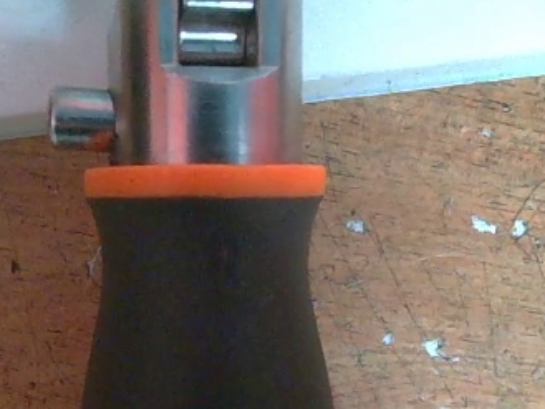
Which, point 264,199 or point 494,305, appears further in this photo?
point 494,305

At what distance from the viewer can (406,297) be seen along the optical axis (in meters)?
0.10

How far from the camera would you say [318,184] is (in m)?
0.07

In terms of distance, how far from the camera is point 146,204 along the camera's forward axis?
0.07 metres

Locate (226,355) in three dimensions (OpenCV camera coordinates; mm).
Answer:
(-5, 16, 68)

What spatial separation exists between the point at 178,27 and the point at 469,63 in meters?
0.04

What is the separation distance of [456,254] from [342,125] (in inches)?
1.06

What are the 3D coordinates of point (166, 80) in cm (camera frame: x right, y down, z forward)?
(-1.1, -1.3, 6.8)

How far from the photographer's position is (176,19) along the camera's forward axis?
2.70 inches

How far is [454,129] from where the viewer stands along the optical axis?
0.10 meters

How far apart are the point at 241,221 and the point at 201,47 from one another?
19mm

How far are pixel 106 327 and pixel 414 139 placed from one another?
56 mm

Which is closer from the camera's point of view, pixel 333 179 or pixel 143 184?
pixel 143 184

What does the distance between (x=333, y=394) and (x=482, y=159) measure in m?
0.04

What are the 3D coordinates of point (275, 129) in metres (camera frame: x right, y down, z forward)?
(0.000, -0.008, 0.072)

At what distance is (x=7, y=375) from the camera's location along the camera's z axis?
0.293ft

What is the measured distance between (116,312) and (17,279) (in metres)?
0.03

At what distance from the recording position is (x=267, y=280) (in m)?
0.07

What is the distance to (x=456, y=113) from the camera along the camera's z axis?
104 millimetres

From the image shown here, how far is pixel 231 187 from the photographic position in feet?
0.23

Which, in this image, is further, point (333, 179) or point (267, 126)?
point (333, 179)
